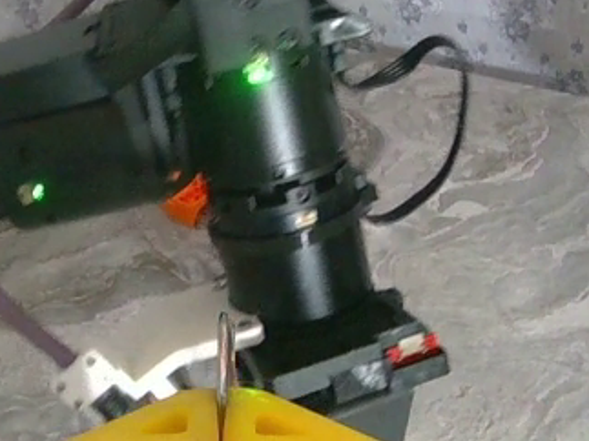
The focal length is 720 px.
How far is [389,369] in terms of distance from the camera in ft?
0.838

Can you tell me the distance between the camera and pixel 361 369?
0.824 feet

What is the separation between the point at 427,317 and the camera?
0.437 metres

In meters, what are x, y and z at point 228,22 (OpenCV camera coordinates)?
(-0.019, -0.057, 0.203)

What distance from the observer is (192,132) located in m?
0.248

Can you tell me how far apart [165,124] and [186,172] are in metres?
0.022

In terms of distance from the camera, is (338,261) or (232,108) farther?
(338,261)

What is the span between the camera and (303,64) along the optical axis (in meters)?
0.232

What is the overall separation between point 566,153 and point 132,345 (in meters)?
0.439

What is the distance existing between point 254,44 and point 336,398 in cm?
12.3

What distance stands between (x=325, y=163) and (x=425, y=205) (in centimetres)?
29.5

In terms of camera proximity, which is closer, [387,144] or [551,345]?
[551,345]

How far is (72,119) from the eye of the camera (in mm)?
231

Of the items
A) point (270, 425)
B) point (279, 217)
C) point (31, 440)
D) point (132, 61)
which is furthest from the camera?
point (31, 440)

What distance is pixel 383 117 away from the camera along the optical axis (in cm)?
63.9

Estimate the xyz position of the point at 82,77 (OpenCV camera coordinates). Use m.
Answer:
(-0.069, -0.047, 0.225)

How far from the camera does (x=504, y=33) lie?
0.764 meters
